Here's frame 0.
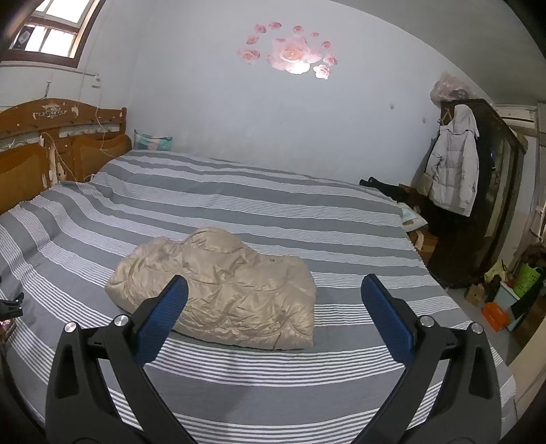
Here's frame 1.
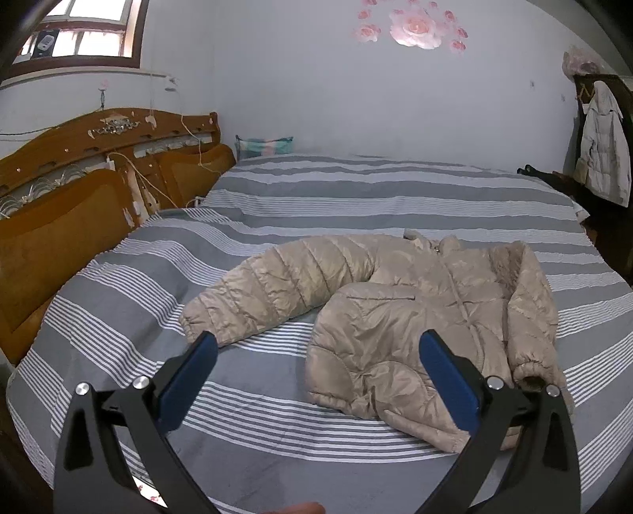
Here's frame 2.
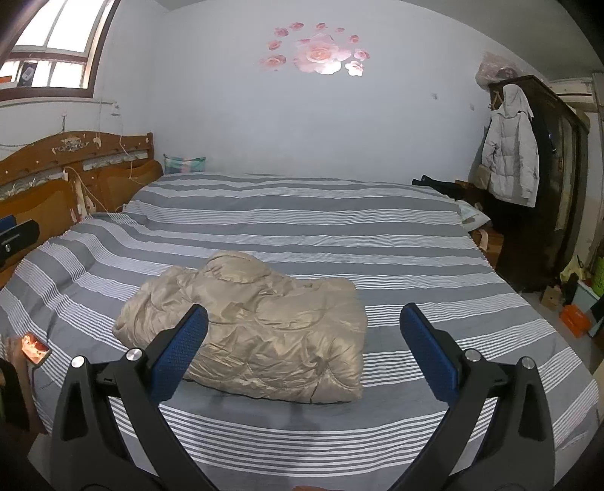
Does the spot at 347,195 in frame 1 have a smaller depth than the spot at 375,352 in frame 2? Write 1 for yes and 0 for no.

0

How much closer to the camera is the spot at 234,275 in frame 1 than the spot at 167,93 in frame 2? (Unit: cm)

100 cm

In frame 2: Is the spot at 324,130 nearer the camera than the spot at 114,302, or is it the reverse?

the spot at 114,302

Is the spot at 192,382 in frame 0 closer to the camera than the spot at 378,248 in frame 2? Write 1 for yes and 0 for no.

1

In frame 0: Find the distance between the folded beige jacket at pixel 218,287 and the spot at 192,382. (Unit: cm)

20 cm

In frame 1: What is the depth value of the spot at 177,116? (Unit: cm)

109 cm

